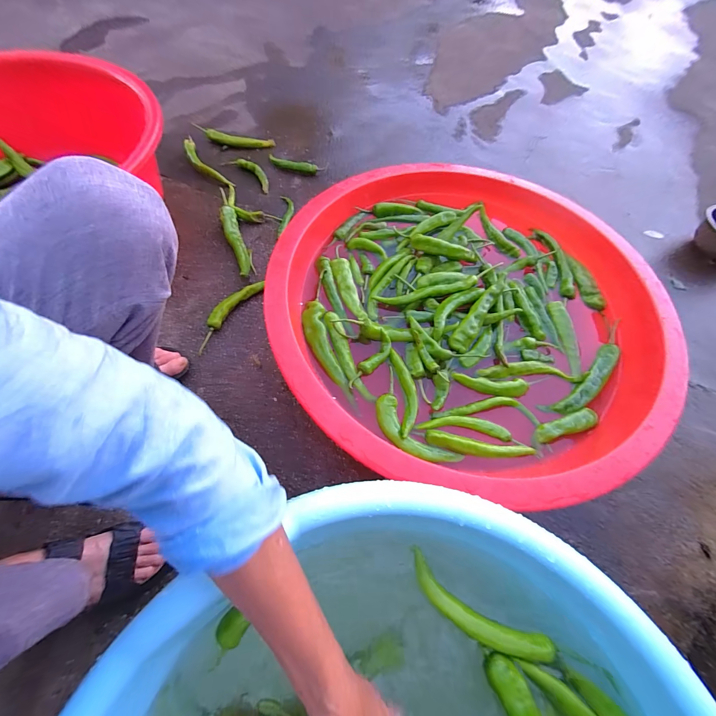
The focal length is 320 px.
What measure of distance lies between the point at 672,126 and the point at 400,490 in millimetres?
1678

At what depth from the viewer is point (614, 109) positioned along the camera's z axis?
1161 mm

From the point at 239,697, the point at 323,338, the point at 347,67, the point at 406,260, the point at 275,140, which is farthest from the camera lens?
the point at 347,67

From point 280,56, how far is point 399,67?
1.475 feet

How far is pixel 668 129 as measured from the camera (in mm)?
1137

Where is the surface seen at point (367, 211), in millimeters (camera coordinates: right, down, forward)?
(19, -314, 677)

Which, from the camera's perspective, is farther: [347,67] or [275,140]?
[347,67]

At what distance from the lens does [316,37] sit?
123.0cm

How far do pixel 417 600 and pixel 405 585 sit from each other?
1.9cm

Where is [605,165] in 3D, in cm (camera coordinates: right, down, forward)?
(79.6, -61.9, 101.4)

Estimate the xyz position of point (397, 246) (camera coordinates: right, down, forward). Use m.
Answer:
(0.082, -0.231, 0.655)

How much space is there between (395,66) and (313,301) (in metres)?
1.218

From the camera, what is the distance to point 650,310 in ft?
1.737

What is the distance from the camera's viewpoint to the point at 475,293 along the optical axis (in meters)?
0.570

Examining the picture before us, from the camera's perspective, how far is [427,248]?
2.005ft

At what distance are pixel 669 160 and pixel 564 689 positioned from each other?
4.854 ft

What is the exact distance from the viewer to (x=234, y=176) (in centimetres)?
89.8

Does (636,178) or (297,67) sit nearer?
(636,178)

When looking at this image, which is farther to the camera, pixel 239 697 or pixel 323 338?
pixel 323 338

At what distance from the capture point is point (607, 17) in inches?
60.14

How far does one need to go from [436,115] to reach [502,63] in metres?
0.490

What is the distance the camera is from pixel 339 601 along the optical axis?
0.346 metres

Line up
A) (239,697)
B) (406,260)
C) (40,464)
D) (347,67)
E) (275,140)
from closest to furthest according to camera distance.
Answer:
(40,464)
(239,697)
(406,260)
(275,140)
(347,67)
